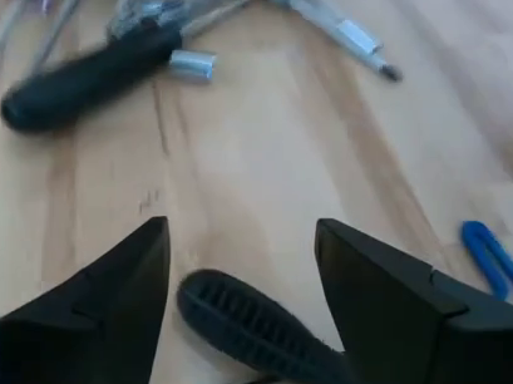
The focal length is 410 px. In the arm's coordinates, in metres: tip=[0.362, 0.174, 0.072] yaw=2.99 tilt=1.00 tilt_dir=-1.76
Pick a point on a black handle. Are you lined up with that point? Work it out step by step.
Black handle: at (44, 103)
Spot straight below the gripper: (225, 304)
Error right in the picture: about -0.088 m
Error up in the picture: about 0.092 m
Picture right, in the arm's axes = (cos(yaw), sin(yaw)) = (cos(2.99), sin(2.99)) = (-0.989, 0.151)
Picture up, in the arm's axes = (-sin(yaw), cos(yaw)) = (-0.151, -0.989)
Move = error right * picture right + error up * picture up = -0.088 * (-0.989, 0.151) + 0.092 * (-0.151, -0.989) = (0.073, -0.104) m
Target = tip + move = (0.362, 0.174) + (0.073, -0.104) = (0.435, 0.070) m
Distance to move = sqrt(0.073^2 + (-0.104)^2) = 0.127 m
Lined up (within 0.02 m)? 0.127 >= 0.02, so no
